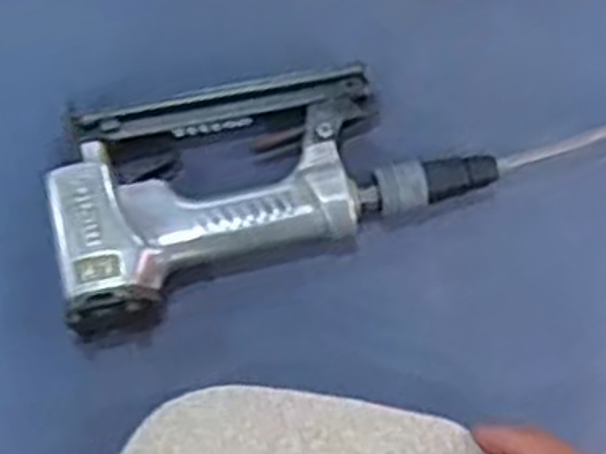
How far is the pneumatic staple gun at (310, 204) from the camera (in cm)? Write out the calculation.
Edge pixels: (66, 324), (497, 160)
Real size: about 26.7 cm
Size in the image = sqrt((497 - 66)^2 + (324 - 160)^2) = 461 px
Focal length: about 1010 px
Depth = focal length * real size / size in the image = 1010 * 26.7 / 461 = 58.5 cm
